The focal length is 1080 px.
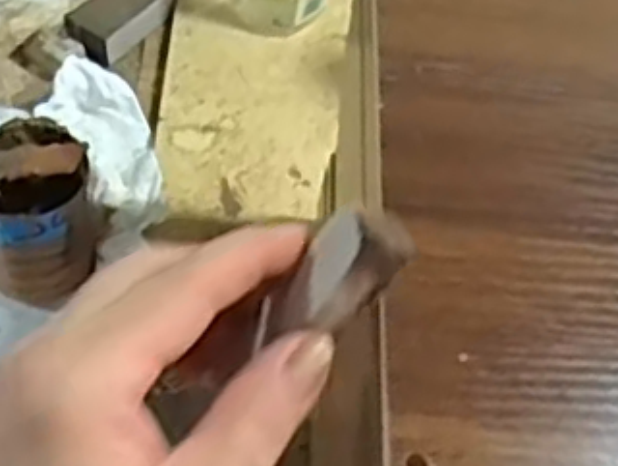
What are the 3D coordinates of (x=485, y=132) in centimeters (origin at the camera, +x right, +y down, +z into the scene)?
(5.7, -3.3, 35.4)

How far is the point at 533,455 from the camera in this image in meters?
0.283

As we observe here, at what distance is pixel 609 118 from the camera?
0.370 m

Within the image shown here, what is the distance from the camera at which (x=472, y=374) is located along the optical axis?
29.5 cm

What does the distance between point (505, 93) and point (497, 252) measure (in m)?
0.070

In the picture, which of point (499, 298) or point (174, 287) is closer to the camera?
point (174, 287)

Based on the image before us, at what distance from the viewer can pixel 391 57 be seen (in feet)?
1.217

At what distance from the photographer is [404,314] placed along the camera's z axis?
304mm

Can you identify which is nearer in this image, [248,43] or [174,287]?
[174,287]

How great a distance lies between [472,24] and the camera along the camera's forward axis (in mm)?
386

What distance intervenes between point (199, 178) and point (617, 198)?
338 millimetres

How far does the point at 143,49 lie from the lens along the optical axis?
728mm

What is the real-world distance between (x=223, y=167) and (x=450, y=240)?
0.341m

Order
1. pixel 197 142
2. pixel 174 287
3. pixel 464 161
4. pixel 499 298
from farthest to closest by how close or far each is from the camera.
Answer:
pixel 197 142, pixel 464 161, pixel 499 298, pixel 174 287

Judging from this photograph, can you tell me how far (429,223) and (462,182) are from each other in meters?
0.021

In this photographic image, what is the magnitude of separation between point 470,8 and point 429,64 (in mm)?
37

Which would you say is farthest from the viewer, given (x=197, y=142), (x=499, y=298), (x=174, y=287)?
(x=197, y=142)

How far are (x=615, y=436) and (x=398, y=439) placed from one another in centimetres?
5.8

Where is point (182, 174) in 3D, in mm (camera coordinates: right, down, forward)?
(-75, -34, 640)

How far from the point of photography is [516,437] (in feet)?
0.936

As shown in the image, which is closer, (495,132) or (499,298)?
(499,298)

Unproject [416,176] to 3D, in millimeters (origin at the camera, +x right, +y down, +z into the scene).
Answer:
(33, -17, 336)

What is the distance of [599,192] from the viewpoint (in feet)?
1.134
